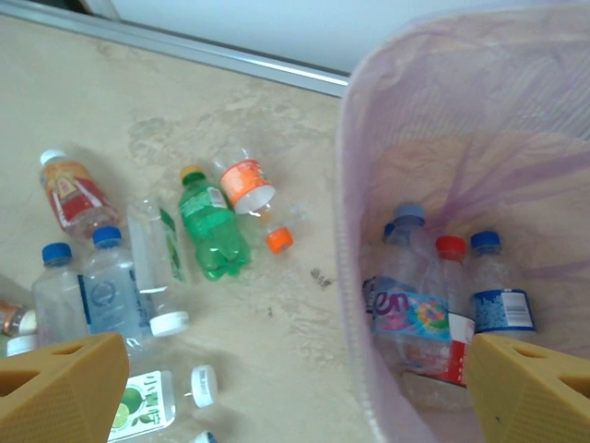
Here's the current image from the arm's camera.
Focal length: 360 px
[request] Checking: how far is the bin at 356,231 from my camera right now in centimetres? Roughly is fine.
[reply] 16 centimeters
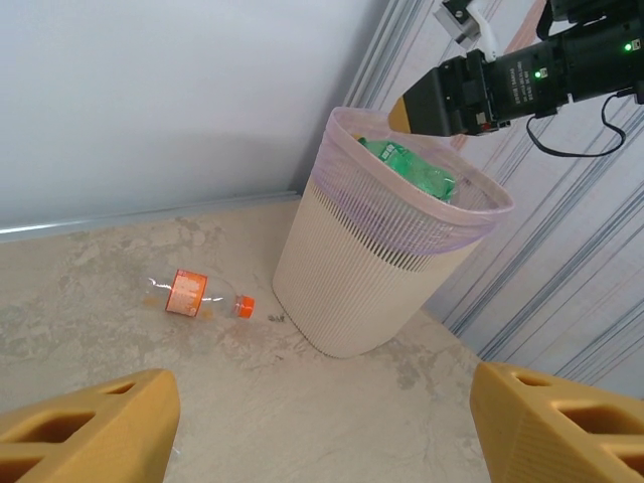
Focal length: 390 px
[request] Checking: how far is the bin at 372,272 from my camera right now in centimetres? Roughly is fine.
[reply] 49 centimeters
